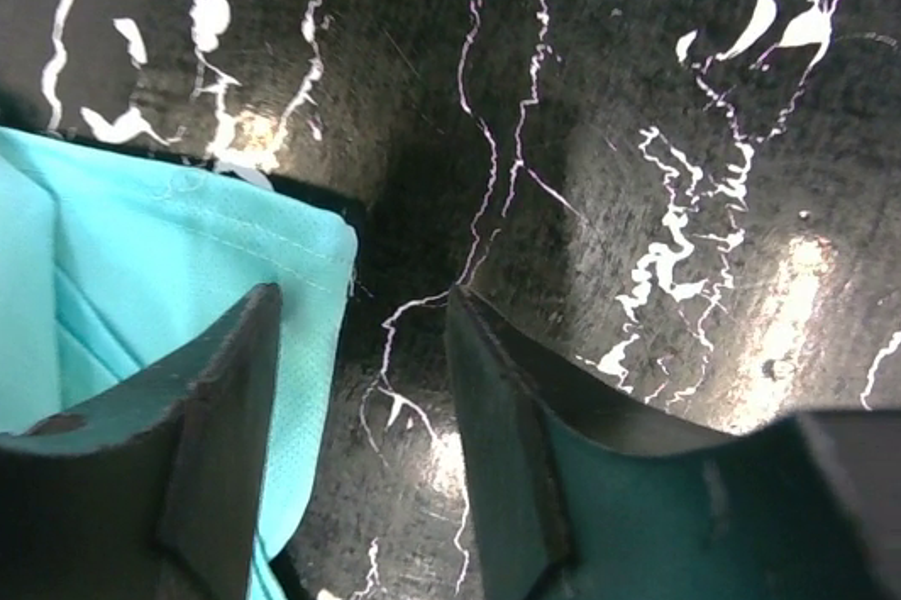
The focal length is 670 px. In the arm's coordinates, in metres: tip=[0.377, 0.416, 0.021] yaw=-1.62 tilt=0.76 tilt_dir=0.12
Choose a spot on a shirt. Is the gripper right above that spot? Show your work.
Shirt: pixel (278, 250)
Where the gripper would land: (365, 293)
Gap right in the image ≈ -0.018 m
Gap up in the image ≈ 0.011 m
Image right, in the arm's axes = (cos(yaw), sin(yaw)) = (cos(-1.62), sin(-1.62)) = (-0.049, -0.999)
Image up, in the arm's axes = (-sin(yaw), cos(yaw)) = (0.999, -0.049)
Move = gap right * image right + gap up * image up = -0.018 * (-0.049, -0.999) + 0.011 * (0.999, -0.049) = (0.012, 0.017) m
New position = tip + move = (0.377, 0.416) + (0.012, 0.017) = (0.389, 0.433) m
Length of the move = sqrt(0.012^2 + 0.017^2) = 0.021 m
Lined up (within 0.02 m)? 0.021 >= 0.02, so no
